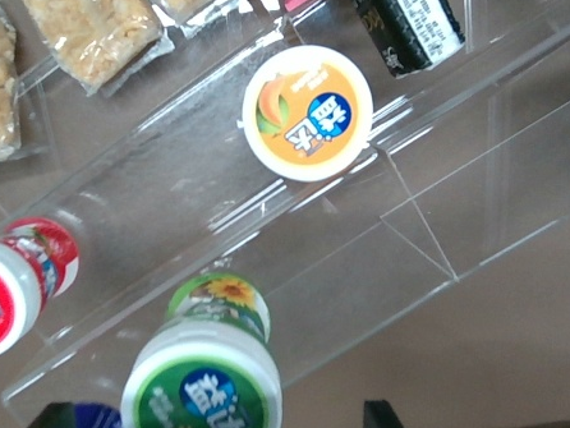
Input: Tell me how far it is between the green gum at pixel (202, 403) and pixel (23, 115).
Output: 297 millimetres
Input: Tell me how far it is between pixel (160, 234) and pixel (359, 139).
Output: 219 millimetres
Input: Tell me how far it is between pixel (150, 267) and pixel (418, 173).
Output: 222 millimetres
